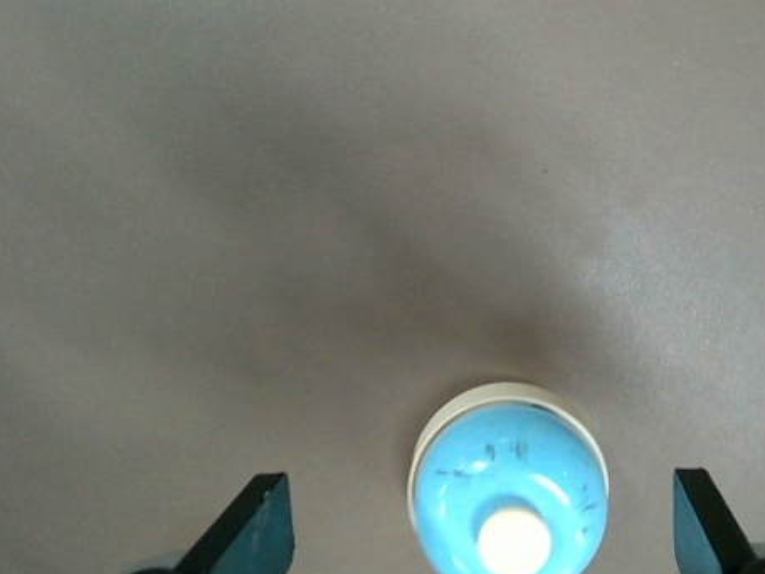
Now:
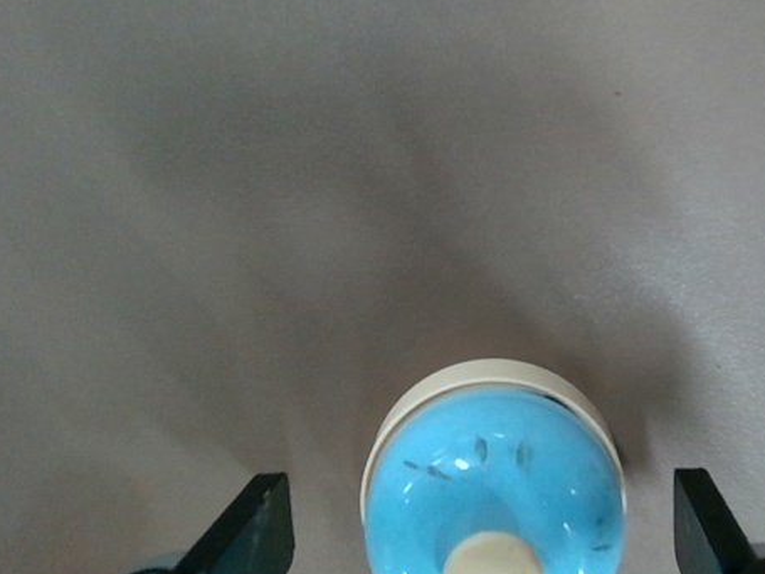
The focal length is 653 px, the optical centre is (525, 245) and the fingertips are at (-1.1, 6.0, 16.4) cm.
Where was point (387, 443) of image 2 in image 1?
[423, 457]
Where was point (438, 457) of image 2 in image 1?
[461, 463]
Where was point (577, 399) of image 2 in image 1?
[556, 402]
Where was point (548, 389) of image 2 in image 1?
[534, 400]
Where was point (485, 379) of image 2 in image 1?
[486, 400]
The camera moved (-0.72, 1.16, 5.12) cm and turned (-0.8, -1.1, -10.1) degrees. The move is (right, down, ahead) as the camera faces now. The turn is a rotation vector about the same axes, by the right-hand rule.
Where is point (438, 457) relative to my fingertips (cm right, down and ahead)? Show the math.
Same point in image 1: (461, 463)
Lens distortion: small
With the camera's turn undone = (461, 463) rotated by (0.8, 1.1, 10.1) degrees = (438, 439)
Disparity in y = 439 - 457 = -18 px
Pixels from centre = 439 - 245 = 194 px
Depth = (focal length × move down - pixels from centre × move ahead) / disparity = (653 × 1.16 - 194 × 5.12) / (-18) = (757.48 - 993.28) / (-18) = -235.8 / (-18) = 13.1 cm
Right of the camera = (x - centre x) × depth / focal length = (438 - 525) × 13.1 / 653 = -1.7 cm
Down from the camera = (y - centre y) × depth / focal length = (457 - 245) × 13.1 / 653 = 4.3 cm
Offset = (right, down, depth) - fingertips = (-1.7, 4.3, 13.1) - (-1.1, 6.0, 16.4) = (-0.6, -1.7, -3.3) cm
If I closed now, would that point be between the fingertips? no
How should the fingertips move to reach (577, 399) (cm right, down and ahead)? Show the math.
Same point in image 1: (556, 402)
Lens distortion: small
With the camera's turn undone = (556, 402) rotated by (0.8, 1.1, 10.1) degrees = (541, 397)
Disparity in x = 541 - 577 = -36 px
Pixels from centre = 541 - 525 = 16 px
Depth = (focal length × move right - pixels from centre × move ahead) / disparity = (653 × (-0.72) - 16 × 5.12) / (-36) = (-470.16 - 81.92) / (-36) = -552.08 / (-36) = 15.3 cm
Right of the camera = (x - centre x) × depth / focal length = (577 - 525) × 15.3 / 653 = 1.2 cm
Down from the camera = (y - centre y) × depth / focal length = (399 - 245) × 15.3 / 653 = 3.6 cm
Offset = (right, down, depth) - fingertips = (1.2, 3.6, 15.3) - (-1.1, 6.0, 16.4) = (2.3, -2.4, -1.1) cm
If I closed now, would that point be between the fingertips? no
